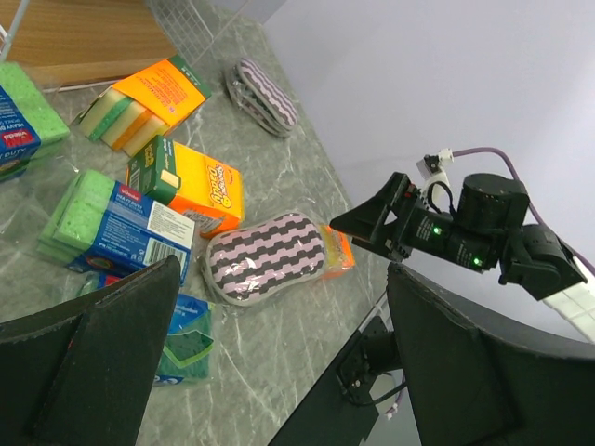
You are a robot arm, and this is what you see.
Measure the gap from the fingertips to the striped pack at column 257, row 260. About 289 millimetres.
